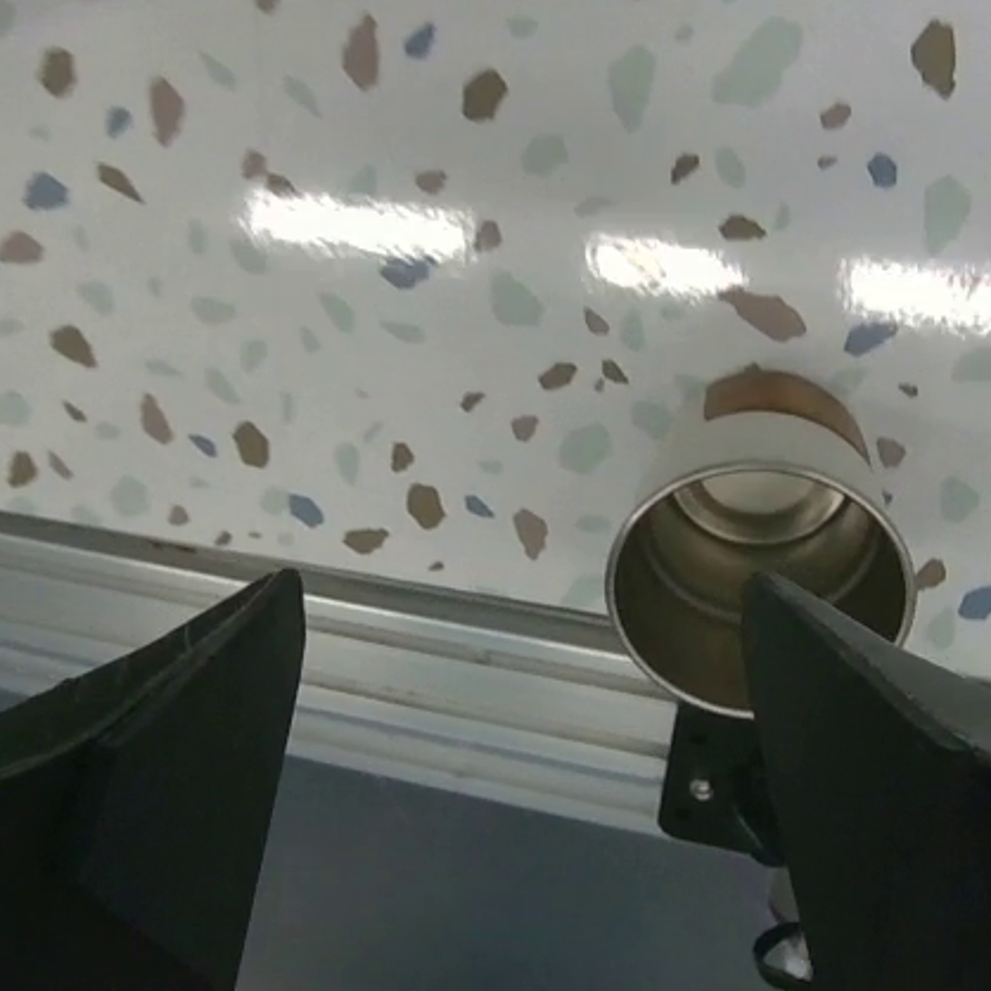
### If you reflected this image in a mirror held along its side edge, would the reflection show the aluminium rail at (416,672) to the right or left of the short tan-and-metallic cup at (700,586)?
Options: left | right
right

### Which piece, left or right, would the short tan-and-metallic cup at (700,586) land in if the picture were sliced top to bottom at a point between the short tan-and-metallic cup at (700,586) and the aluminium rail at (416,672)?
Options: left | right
right

